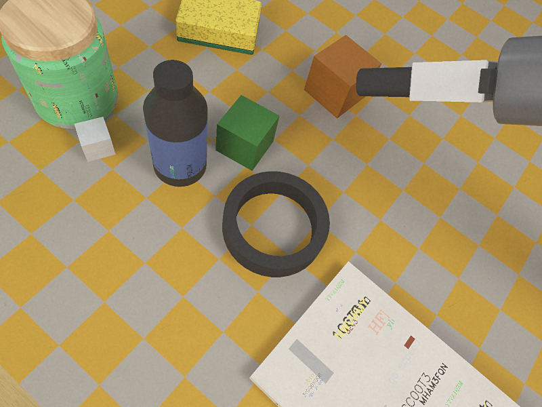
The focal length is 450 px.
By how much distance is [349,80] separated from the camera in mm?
468

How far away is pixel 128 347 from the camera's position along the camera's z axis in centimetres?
36.9

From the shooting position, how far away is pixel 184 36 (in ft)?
1.715

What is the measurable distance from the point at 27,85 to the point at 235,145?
195mm

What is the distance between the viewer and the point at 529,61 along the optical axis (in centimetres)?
26.6

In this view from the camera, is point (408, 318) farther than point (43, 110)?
No

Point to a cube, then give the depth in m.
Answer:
[95, 139], 0.423 m

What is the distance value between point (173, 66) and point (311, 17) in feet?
0.989

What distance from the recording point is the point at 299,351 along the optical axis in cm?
37.4

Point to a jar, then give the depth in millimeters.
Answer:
[59, 59], 375 millimeters

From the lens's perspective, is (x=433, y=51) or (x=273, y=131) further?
(x=433, y=51)

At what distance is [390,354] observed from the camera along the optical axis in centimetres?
38.3

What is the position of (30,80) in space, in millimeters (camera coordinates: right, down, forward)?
(-211, -108, 393)

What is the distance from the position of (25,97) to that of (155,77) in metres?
0.212

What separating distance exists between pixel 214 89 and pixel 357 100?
16.4 centimetres

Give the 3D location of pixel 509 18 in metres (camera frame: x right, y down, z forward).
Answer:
(0.340, -0.263, 0.637)

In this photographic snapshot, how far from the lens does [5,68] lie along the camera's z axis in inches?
18.88

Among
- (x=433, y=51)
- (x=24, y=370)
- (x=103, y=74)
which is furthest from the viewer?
(x=433, y=51)

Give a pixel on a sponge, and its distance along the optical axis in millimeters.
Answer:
(219,24), 509 millimeters

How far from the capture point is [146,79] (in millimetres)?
499
